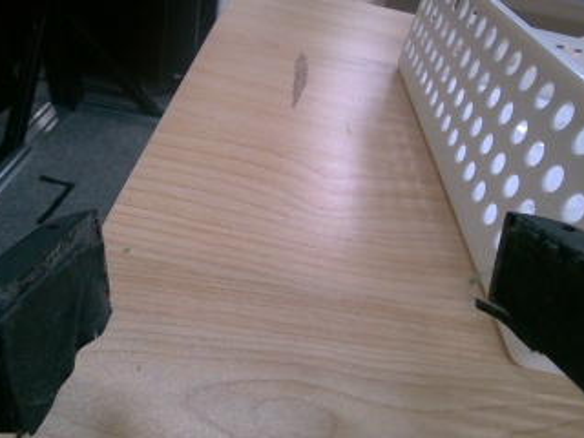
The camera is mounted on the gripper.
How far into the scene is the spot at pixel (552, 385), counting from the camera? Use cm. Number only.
14.5
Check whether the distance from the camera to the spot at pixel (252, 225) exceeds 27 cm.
No.
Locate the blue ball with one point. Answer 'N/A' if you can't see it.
N/A
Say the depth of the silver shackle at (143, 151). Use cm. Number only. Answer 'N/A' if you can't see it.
N/A
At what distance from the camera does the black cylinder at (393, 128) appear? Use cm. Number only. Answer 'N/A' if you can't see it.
N/A
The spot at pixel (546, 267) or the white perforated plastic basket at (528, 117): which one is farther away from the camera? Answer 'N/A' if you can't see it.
white perforated plastic basket at (528, 117)
